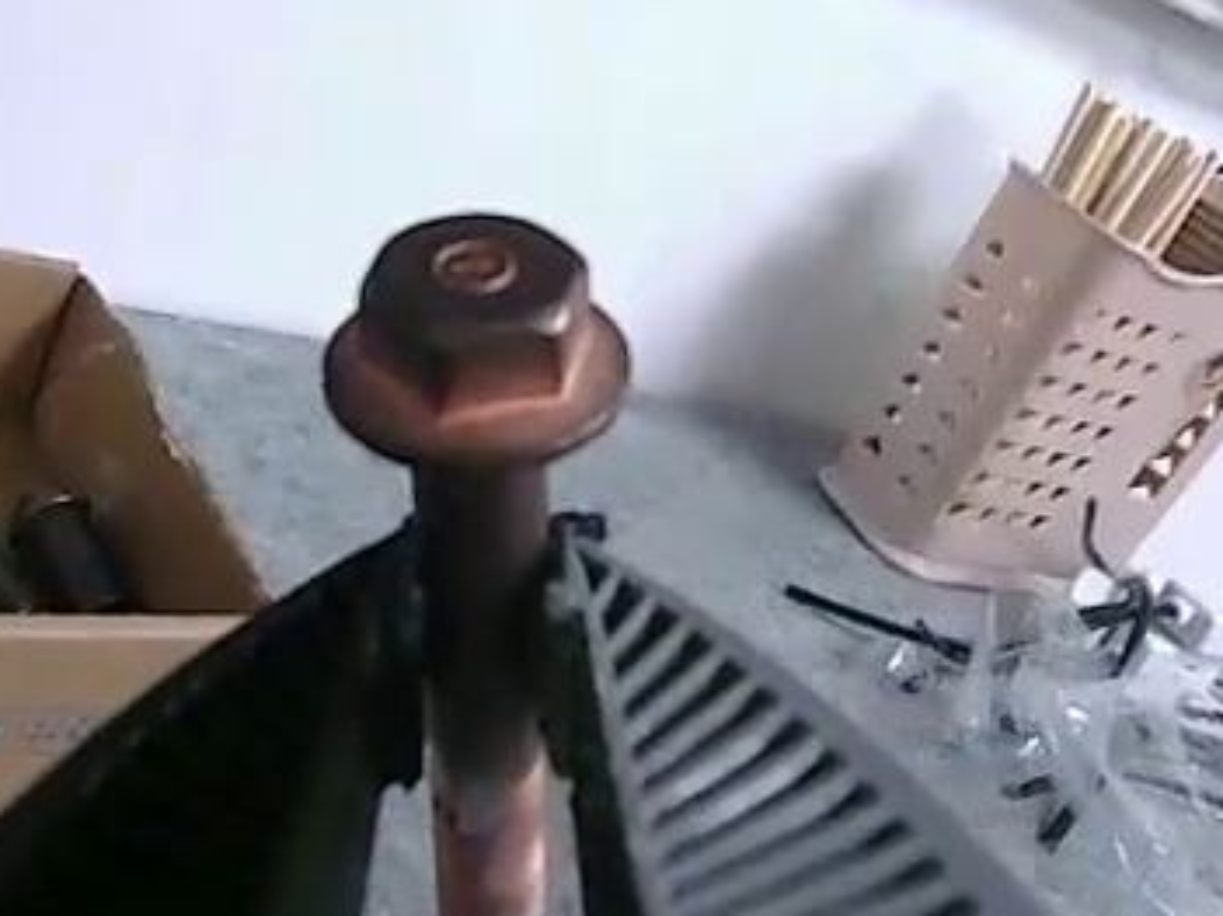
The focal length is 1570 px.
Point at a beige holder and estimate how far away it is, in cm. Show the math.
Position in the image: (1078, 370)
Edges: (953, 579), (1155, 258)
Size in the image = √((1155 - 953)² + (579 - 258)²) = 379 px
True size ≈ 15.2 cm
Depth = focal length · true size / size in the image = 1570 · 15.2 / 379 = 63.0 cm
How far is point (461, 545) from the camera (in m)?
0.118
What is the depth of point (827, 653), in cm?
53.9
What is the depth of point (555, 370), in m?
0.107
